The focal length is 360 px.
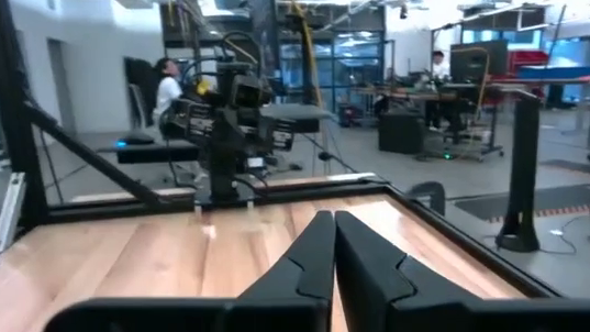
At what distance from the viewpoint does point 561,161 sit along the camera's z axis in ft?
14.10

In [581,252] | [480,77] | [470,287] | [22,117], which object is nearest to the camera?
[470,287]

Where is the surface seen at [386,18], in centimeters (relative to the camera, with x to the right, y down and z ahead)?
(145.4, -235.0, 555.6)

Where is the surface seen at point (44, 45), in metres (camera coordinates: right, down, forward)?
(-3.297, -1.588, 4.706)

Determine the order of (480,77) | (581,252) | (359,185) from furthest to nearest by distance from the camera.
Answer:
(480,77) > (581,252) > (359,185)

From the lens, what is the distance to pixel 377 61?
18.714 ft

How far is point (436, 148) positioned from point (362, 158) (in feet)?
3.52

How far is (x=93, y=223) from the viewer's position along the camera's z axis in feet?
2.31

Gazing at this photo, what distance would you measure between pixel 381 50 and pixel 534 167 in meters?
3.97

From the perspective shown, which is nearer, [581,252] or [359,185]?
[359,185]

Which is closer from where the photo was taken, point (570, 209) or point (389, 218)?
point (389, 218)

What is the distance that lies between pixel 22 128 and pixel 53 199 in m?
0.25

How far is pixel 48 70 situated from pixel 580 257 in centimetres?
597.2

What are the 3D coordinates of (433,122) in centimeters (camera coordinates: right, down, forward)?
(202.2, -63.4, 510.1)

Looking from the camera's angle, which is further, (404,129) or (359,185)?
(404,129)

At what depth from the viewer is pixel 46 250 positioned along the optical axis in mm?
598

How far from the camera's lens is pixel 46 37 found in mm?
4742

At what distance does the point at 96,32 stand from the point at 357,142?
4097 mm

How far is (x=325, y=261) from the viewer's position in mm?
71

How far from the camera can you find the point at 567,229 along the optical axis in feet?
8.16

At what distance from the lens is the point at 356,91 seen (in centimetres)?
573.3

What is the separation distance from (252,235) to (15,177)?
1.500ft

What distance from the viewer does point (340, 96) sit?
5828mm
